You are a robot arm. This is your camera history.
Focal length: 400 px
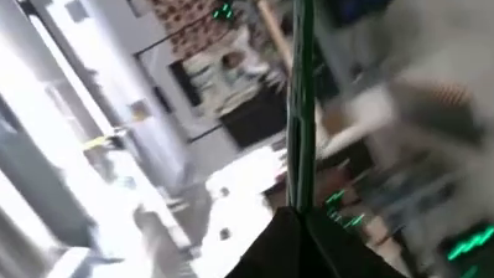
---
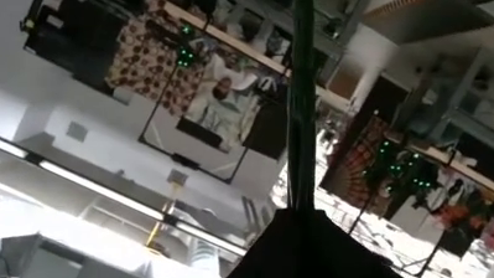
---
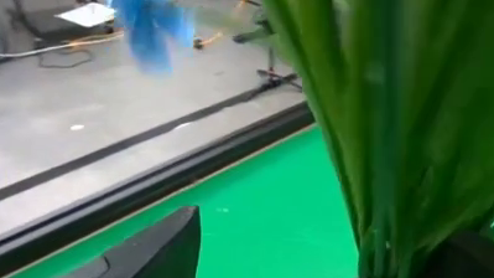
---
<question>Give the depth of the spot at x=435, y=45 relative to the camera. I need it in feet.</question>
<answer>0.2 feet</answer>
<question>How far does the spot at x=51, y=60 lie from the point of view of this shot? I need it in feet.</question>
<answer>8.3 feet</answer>
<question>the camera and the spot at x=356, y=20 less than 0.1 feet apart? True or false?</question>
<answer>False</answer>
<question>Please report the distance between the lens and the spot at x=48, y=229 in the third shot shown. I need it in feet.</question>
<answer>0.9 feet</answer>
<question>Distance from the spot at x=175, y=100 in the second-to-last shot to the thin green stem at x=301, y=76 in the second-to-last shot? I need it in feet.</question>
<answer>13.3 feet</answer>
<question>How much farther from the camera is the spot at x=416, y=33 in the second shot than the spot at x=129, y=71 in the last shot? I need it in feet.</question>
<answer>2.0 feet</answer>
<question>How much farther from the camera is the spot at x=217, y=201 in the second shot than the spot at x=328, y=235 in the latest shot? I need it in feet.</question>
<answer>13.1 feet</answer>
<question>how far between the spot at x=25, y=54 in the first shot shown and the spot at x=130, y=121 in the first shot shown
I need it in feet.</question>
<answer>3.3 feet</answer>
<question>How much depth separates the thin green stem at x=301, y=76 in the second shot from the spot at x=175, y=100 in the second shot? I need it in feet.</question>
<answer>13.1 feet</answer>
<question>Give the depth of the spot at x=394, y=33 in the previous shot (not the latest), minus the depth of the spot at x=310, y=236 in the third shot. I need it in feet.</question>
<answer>9.7 feet</answer>
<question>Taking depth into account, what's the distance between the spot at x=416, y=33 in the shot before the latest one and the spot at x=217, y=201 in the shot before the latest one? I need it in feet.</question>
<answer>8.3 feet</answer>
